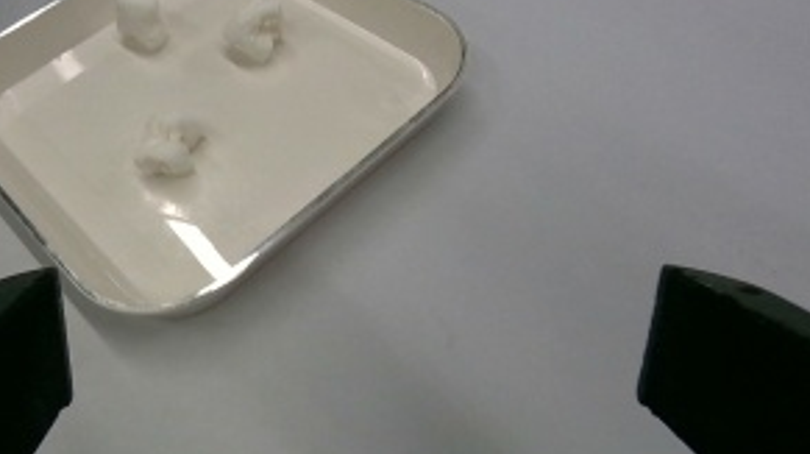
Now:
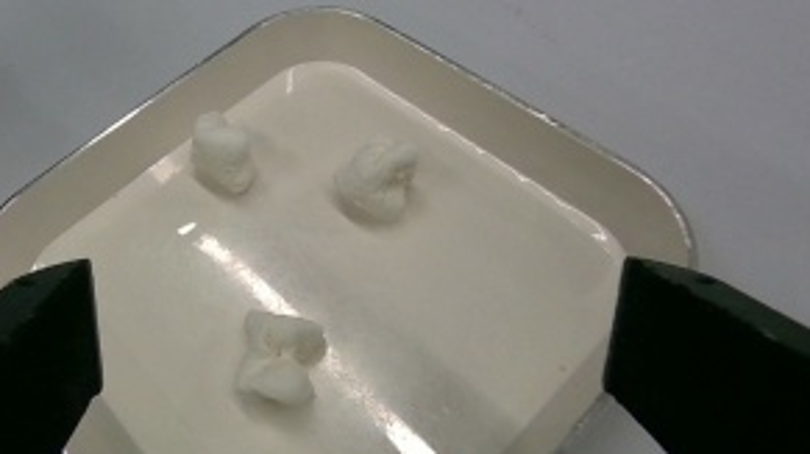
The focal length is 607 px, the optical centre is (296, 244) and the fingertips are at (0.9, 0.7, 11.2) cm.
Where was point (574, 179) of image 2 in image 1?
[399, 28]
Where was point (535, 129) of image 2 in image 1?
out of view
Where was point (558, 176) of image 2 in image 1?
[391, 30]
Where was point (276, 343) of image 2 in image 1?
[166, 129]
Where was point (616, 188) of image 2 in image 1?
[424, 28]
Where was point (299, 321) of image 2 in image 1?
[183, 117]
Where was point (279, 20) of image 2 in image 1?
out of view
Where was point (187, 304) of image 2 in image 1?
[108, 122]
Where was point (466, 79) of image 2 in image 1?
out of view
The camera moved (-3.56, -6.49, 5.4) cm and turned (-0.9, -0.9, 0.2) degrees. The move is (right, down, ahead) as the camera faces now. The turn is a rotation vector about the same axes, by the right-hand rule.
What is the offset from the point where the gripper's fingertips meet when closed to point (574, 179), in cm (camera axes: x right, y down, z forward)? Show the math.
Match in image 1: (399, 28)
Lens distortion: small
Without the rotation = (399, 28) rotated by (0.9, 0.9, -0.2) degrees = (409, 16)
Shift in x = 409 - 574 = -165 px
Pixels from centre = 409 - 296 = 113 px
Depth = (focal length · move right - pixels from centre · move ahead) / shift = (607 · (-3.56) - 113 · 5.4) / (-165) = (-2160.92 - 610.2) / (-165) = -2771.12 / (-165) = 16.8 cm
Right of the camera = (x - centre x) · depth / focal length = (574 - 296) · 16.8 / 607 = 7.7 cm
Down from the camera = (y - centre y) · depth / focal length = (179 - 244) · 16.8 / 607 = -1.8 cm
Offset = (right, down, depth) - fingertips = (7.7, -1.8, 16.8) - (0.9, 0.7, 11.2) = (6.8, -2.5, 5.6) cm
Is that point where the fingertips would close? no
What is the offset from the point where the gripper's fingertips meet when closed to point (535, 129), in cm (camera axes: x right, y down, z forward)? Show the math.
Match in image 1: out of view, so can't triangulate
Depth by eye ≈ 16.8 cm
Right of the camera = (x - centre x) · depth / focal length = (535 - 296) · 16.8 / 607 = 6.6 cm
Down from the camera = (y - centre y) · depth / focal length = (129 - 244) · 16.8 / 607 = -3.2 cm
Offset = (right, down, depth) - fingertips = (6.6, -3.2, 16.8) - (0.9, 0.7, 11.2) = (5.7, -3.9, 5.6) cm
Is that point where the fingertips would close? no
